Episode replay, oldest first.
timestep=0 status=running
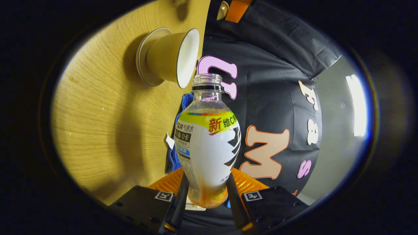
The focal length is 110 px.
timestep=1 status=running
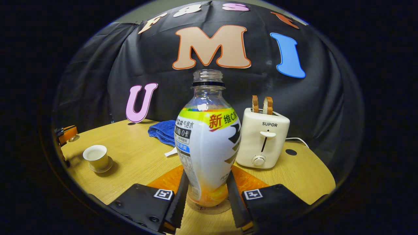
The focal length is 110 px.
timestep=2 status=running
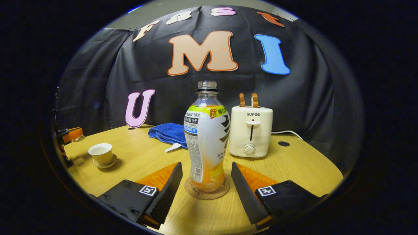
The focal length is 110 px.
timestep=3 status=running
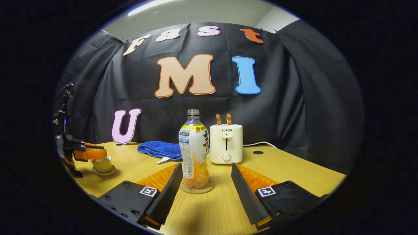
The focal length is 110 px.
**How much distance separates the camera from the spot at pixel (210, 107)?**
roughly 20.7 inches

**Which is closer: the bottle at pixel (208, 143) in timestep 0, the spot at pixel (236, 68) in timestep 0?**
the bottle at pixel (208, 143) in timestep 0

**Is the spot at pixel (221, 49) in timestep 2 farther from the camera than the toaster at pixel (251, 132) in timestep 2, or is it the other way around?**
the spot at pixel (221, 49) in timestep 2

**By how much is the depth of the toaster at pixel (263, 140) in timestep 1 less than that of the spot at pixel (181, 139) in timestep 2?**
6.2 inches

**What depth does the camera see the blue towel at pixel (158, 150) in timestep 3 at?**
roughly 15.5 inches

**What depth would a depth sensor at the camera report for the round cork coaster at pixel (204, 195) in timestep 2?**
roughly 5.3 inches

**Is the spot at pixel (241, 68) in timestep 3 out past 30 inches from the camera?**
no

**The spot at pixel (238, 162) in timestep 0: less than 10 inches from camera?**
no

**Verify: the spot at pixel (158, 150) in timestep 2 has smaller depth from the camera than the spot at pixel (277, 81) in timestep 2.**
yes

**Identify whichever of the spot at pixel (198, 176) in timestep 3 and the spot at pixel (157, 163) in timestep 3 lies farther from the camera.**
the spot at pixel (157, 163) in timestep 3

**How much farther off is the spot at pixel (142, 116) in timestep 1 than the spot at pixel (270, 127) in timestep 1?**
roughly 12.6 inches

